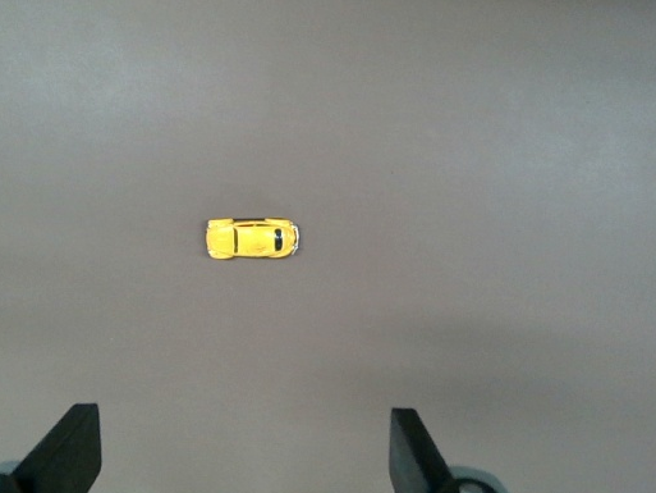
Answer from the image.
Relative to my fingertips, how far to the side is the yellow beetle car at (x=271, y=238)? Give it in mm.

right: 3 mm

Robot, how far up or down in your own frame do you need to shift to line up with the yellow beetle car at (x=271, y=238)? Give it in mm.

up: 11 mm

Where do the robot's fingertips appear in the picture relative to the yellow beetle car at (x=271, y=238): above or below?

below

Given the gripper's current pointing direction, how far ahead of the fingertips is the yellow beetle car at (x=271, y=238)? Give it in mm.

411 mm

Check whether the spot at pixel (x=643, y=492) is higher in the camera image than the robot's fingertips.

no

